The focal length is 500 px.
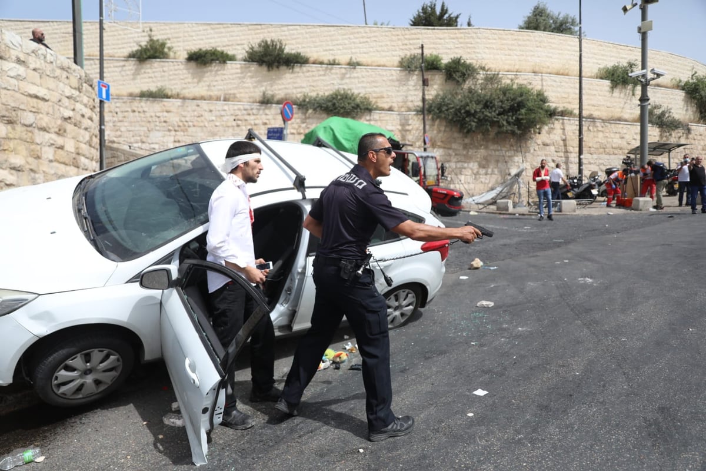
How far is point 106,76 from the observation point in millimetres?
29172

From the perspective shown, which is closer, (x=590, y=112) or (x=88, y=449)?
(x=88, y=449)

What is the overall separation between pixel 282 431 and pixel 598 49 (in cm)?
3452

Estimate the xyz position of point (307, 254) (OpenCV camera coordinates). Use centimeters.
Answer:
(-38, 16, 424)

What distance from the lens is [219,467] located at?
287cm

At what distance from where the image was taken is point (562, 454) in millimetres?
2988

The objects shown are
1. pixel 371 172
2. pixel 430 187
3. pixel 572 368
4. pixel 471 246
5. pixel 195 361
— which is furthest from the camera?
pixel 430 187

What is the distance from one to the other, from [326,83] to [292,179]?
26.4 m

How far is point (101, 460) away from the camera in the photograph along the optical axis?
9.64 ft

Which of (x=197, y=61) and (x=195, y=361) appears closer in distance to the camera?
(x=195, y=361)

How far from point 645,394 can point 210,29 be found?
31518 mm

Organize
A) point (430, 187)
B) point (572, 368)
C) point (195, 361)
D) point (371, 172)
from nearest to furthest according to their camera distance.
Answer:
point (195, 361), point (371, 172), point (572, 368), point (430, 187)

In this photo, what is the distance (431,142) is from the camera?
94.5 ft

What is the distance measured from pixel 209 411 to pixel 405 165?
15340mm

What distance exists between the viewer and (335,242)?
3193mm

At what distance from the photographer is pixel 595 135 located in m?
29.2

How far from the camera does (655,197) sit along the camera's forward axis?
19.2 meters

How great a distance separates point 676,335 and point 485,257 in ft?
14.0

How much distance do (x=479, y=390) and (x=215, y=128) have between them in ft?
90.1

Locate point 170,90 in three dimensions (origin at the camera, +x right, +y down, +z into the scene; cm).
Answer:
(-1052, -832, 2903)

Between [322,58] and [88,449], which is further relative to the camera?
[322,58]

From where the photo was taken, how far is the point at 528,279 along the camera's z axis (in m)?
7.28

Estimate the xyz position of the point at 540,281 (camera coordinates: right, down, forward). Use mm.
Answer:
(2668, 649, 7176)
